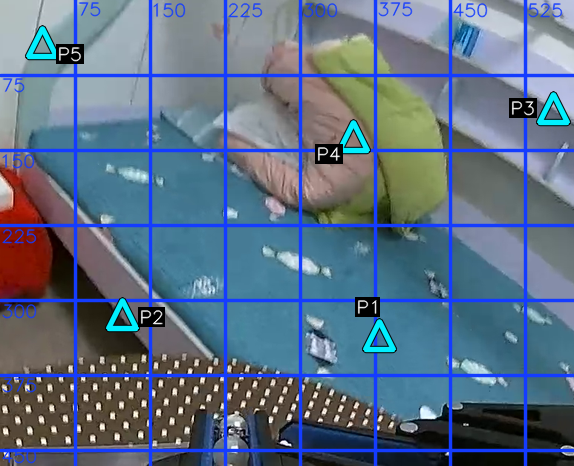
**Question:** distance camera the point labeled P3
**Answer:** approximately 126.6 centimeters

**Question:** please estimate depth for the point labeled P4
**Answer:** approximately 126.8 centimeters

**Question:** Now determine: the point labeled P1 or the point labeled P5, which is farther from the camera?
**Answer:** the point labeled P5

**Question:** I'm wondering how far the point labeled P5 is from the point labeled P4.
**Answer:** approximately 94.3 centimeters

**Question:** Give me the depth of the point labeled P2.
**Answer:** approximately 95.5 centimeters

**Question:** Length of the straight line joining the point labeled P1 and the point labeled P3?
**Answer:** approximately 98.1 centimeters

